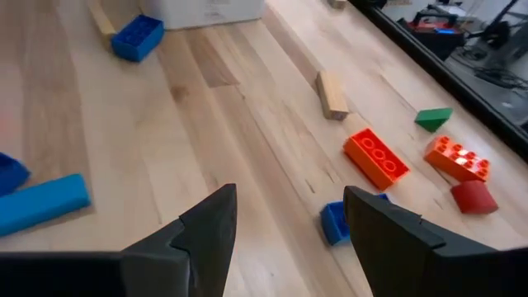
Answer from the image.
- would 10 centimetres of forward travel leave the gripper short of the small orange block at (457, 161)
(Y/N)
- Y
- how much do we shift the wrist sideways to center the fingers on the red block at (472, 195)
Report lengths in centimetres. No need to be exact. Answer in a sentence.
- The TCP must translate sideways to align with the red block at (472, 195), by 20 centimetres to the right.
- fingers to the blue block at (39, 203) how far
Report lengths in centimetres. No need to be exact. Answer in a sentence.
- Measured at the fingertips, my distance to the blue block at (39, 203) is 19 centimetres.
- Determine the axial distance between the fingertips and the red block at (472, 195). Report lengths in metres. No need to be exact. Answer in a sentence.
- The fingertips would draw level with the red block at (472, 195) after a forward move of 0.15 metres.
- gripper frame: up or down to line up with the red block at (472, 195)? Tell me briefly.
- Go down.
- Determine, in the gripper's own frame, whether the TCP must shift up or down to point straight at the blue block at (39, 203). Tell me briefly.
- Go down.
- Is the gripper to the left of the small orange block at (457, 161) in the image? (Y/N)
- Y
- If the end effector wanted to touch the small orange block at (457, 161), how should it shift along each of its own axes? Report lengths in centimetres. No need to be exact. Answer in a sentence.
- Go 20 centimetres to the right, 6 centimetres down and 18 centimetres forward.
